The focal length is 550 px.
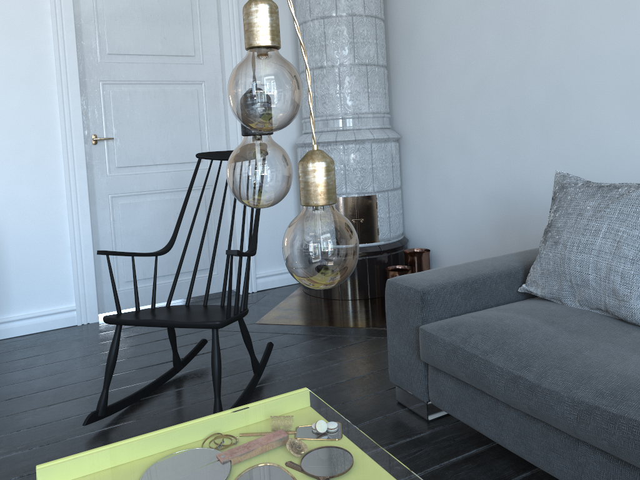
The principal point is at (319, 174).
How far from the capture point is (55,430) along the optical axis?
2.05m

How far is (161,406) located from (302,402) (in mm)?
8836

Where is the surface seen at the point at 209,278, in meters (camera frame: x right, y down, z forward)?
(-0.50, 0.47, 2.49)

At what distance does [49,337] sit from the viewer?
124 inches

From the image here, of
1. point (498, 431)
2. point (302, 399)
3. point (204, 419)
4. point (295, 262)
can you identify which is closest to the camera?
point (295, 262)

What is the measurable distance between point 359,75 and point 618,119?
1.59 metres

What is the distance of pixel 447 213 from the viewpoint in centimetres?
348

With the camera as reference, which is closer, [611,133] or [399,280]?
[399,280]

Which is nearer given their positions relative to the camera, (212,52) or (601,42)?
(601,42)

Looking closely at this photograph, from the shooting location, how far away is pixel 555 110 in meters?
2.72

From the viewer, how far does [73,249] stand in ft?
10.9

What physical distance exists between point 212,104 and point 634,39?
2.54 metres

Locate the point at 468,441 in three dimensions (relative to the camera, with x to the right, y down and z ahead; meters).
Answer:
(0.49, 0.88, 1.81)

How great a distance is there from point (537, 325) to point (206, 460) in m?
9.20

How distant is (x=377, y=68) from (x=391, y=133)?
1.43 feet

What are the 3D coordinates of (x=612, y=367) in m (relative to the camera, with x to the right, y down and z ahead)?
(0.76, 0.50, 1.43)

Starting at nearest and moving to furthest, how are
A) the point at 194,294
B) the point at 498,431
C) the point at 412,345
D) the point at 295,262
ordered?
1. the point at 295,262
2. the point at 498,431
3. the point at 412,345
4. the point at 194,294

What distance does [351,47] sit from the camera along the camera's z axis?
11.6 feet

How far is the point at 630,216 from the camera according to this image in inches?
70.9

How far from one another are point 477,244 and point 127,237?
2.20 metres

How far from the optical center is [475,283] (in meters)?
2.02

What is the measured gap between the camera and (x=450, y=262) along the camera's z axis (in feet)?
11.4

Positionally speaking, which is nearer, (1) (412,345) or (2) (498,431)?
(2) (498,431)
